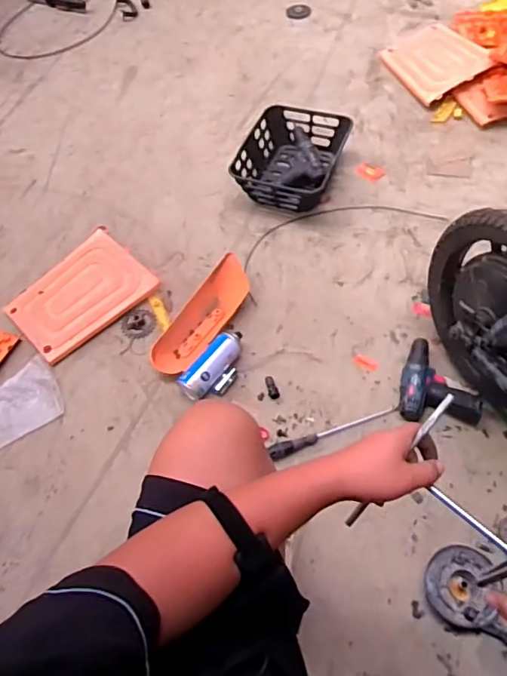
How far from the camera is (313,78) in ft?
6.139

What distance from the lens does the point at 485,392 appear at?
3.756ft

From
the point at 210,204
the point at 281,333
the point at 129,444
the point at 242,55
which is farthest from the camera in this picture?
the point at 242,55

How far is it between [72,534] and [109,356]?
413 millimetres

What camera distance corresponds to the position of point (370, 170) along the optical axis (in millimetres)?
1607

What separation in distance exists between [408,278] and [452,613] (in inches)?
29.85

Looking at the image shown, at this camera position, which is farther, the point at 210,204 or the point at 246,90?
the point at 246,90

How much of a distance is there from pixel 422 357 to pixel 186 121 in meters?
1.148

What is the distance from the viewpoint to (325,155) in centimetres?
156.6

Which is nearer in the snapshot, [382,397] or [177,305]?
[382,397]

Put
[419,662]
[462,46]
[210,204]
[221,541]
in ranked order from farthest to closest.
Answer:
[462,46]
[210,204]
[419,662]
[221,541]

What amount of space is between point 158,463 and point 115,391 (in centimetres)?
65.4

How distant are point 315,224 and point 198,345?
0.510 meters

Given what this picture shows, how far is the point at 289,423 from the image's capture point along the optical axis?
1.147 m

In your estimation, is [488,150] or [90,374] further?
[488,150]

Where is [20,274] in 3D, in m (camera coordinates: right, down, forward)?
(-0.618, -0.169, 1.406)

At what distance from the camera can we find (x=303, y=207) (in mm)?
1497

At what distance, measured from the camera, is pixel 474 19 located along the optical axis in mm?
1968

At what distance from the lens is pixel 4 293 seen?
4.528ft

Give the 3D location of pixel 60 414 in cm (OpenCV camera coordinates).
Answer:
(-43.6, 17.3, 119.7)

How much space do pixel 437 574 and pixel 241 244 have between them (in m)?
0.928

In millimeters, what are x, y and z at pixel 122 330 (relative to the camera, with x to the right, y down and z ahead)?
(-325, -20, 1315)

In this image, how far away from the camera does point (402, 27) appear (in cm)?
200.7
